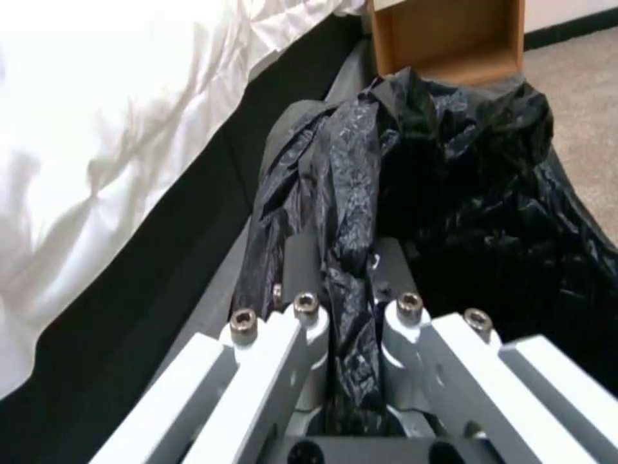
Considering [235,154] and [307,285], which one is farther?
[235,154]

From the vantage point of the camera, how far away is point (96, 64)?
0.238m

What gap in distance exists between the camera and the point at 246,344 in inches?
3.43

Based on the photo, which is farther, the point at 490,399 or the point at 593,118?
the point at 593,118

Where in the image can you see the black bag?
(463, 193)

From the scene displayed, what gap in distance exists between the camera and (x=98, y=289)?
0.947ft

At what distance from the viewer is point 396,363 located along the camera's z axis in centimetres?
9.0

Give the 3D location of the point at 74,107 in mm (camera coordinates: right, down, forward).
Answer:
(-167, -66, 223)

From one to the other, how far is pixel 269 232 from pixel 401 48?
126.9cm

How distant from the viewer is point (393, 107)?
0.142 m

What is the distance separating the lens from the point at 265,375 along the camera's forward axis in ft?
0.233

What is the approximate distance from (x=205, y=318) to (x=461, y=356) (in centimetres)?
36.7

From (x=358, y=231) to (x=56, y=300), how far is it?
0.228 metres

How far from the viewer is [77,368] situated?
0.883 feet

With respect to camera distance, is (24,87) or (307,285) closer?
(307,285)

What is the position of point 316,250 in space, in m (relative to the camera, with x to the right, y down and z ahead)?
(0.003, 0.005, 0.115)

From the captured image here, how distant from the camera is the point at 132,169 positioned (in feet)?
0.881

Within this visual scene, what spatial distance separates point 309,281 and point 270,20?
47.5 cm
